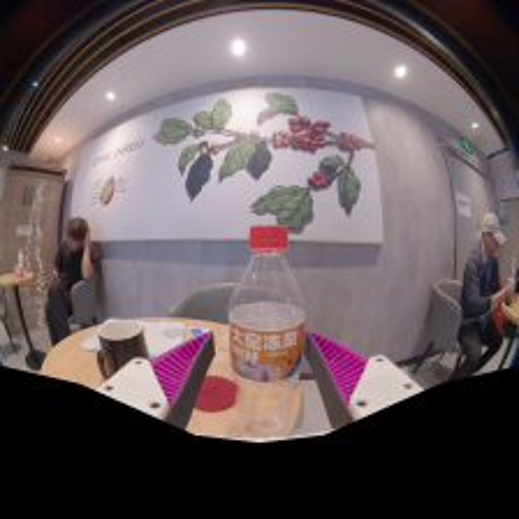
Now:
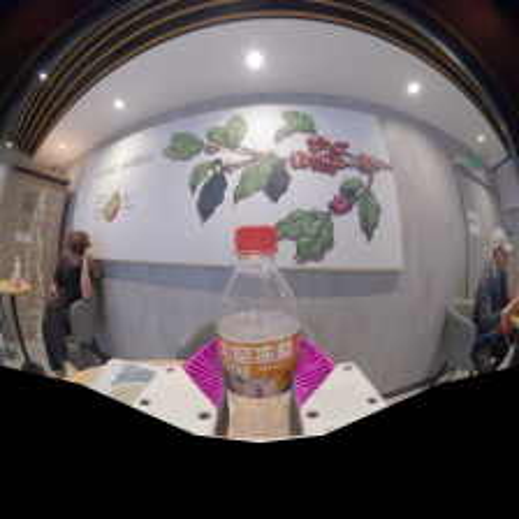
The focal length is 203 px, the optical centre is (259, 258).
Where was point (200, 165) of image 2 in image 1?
[188, 148]
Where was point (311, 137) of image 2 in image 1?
[293, 118]
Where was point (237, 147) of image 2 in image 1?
[222, 129]
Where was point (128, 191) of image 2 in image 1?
[122, 175]
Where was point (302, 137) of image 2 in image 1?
[284, 118]
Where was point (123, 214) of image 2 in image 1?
[118, 197]
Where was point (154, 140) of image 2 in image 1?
[144, 126]
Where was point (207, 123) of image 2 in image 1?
[194, 109]
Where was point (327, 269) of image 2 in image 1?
[307, 241]
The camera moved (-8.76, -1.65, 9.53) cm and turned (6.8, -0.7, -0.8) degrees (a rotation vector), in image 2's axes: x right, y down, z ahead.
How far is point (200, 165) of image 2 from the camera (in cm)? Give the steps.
In image 1: (188, 148)
Lens distortion: too large to triangulate
Estimated depth: about 123.1 cm
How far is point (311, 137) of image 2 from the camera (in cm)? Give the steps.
In image 1: (293, 118)
Lens distortion: too large to triangulate
Estimated depth: about 114.7 cm
